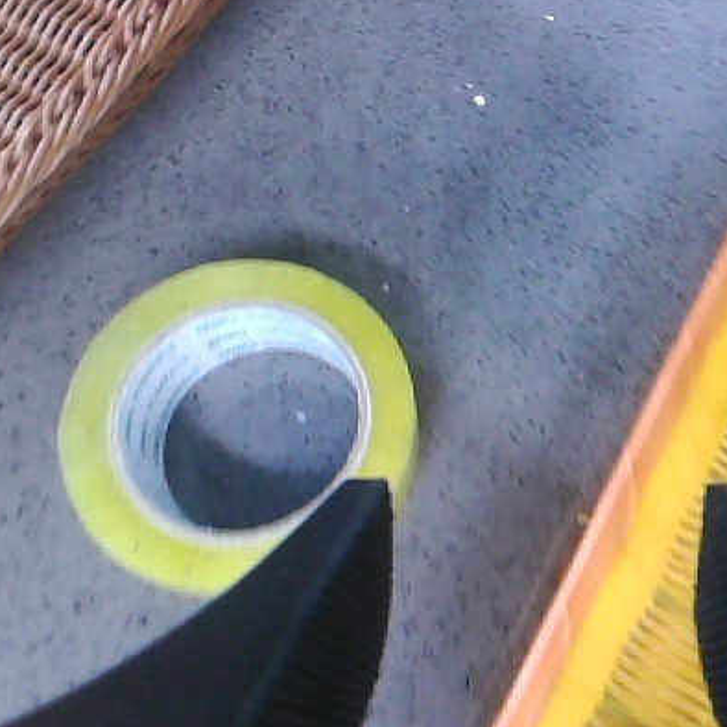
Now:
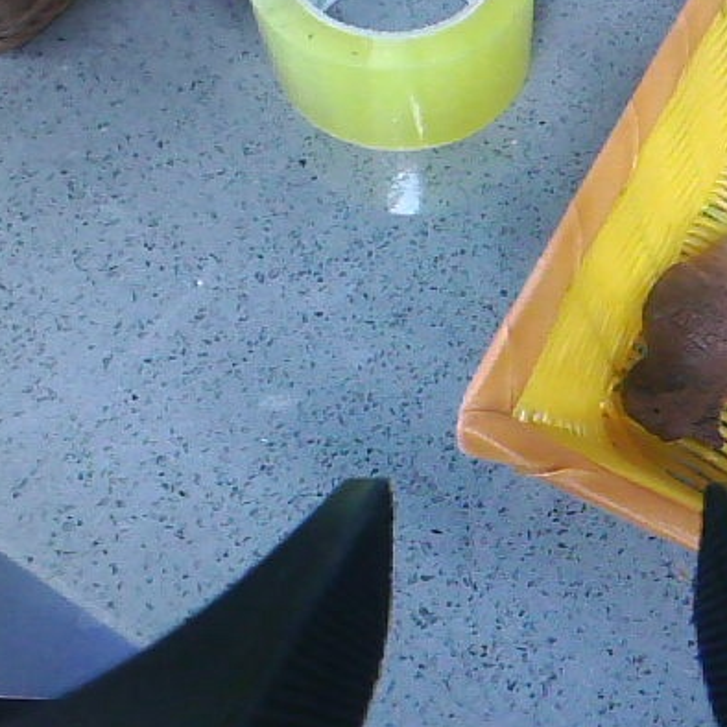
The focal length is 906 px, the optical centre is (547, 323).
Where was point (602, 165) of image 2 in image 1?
out of view
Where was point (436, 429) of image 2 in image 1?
out of view
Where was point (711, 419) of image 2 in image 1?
out of view
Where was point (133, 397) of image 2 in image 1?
out of view
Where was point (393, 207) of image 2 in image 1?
hidden
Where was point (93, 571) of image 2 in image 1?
out of view
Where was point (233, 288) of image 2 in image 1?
out of view
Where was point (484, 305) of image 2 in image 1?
out of view
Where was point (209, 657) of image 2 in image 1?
on the gripper
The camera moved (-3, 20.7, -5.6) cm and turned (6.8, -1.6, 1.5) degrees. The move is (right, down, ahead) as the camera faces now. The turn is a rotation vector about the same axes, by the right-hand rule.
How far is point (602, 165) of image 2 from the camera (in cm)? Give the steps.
Match in image 1: out of view, so can't triangulate
Depth by eye ≈ 27.1 cm
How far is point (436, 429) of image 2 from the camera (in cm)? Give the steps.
Match in image 1: out of view, so can't triangulate
Depth by eye ≈ 31.6 cm
